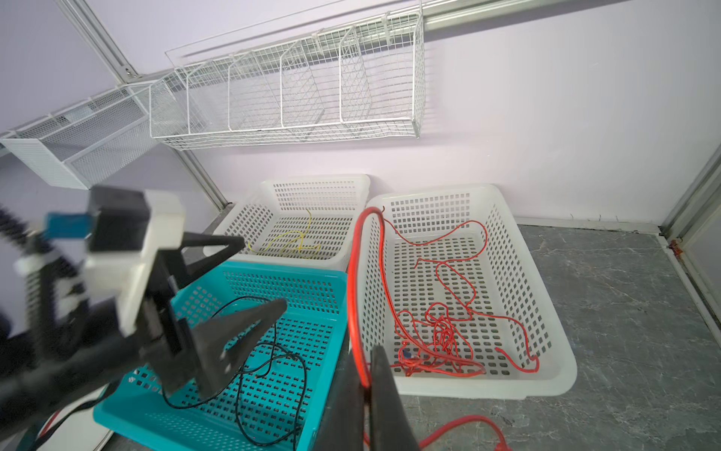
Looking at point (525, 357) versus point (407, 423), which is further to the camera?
point (525, 357)

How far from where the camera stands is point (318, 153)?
65.3 cm

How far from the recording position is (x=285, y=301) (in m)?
0.24

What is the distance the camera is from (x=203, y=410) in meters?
0.43

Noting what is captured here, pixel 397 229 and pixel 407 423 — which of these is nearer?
pixel 407 423

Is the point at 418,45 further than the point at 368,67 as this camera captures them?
No

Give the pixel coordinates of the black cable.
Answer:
(274,346)

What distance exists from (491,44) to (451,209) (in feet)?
0.91

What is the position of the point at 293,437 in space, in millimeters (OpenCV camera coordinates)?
(-105, 305, 372)

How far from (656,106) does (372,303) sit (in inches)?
20.80

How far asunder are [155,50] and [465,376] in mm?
890

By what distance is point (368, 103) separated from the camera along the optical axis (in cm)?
51.7

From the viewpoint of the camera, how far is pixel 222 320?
19.7 centimetres

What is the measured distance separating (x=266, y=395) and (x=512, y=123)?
622mm

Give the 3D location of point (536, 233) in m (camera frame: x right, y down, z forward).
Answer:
(0.354, 0.033, 0.521)

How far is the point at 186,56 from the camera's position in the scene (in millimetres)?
570

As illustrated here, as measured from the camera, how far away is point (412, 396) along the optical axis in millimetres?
379

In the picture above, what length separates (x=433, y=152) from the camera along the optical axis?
553mm
